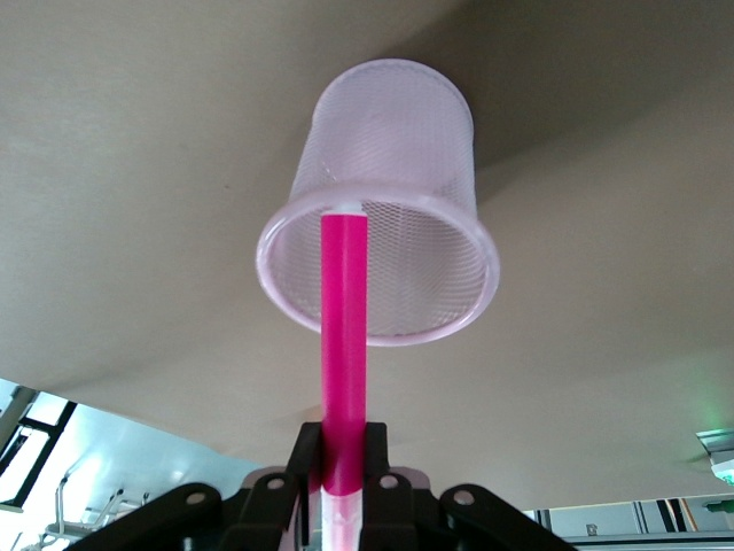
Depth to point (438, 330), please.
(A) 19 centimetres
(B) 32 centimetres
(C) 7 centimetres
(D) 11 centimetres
A
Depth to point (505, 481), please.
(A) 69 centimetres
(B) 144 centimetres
A
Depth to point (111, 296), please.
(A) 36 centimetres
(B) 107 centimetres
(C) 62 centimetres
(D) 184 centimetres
A
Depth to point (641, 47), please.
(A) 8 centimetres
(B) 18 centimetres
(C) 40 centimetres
B
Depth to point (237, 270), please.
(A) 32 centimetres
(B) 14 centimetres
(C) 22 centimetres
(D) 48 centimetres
A
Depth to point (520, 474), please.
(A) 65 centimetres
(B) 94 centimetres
A
